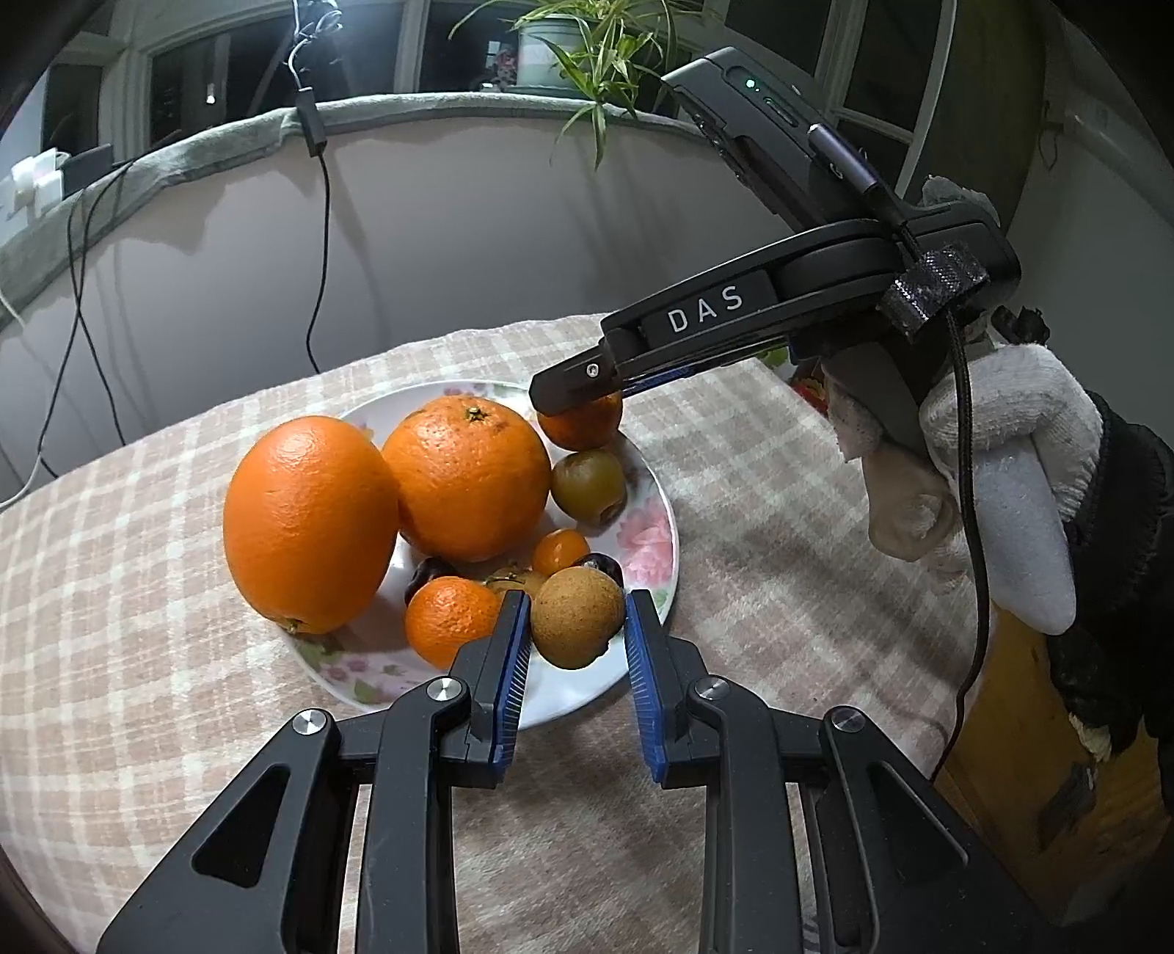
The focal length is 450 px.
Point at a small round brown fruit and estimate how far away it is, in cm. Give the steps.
Position in the image: (578, 616)
Opposite edges: (542, 657), (607, 576)
Span in the image = √((607 - 542)² + (657 - 576)²) = 104 px
Physical span ≈ 2.7 cm
Distance = focal length · physical span / span in the image = 450 · 2.7 / 104 = 11.7 cm
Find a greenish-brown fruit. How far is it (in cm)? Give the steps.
Position in the image: (589, 484)
Opposite edges: (583, 451), (595, 527)
Span in the image = √((595 - 583)² + (527 - 451)²) = 77 px
Physical span ≈ 3.3 cm
Distance = focal length · physical span / span in the image = 450 · 3.3 / 77 = 19.3 cm
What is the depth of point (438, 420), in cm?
16.8
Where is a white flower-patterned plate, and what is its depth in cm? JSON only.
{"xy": [657, 506], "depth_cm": 19.7}
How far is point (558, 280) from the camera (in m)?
0.504
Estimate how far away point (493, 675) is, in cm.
8.2
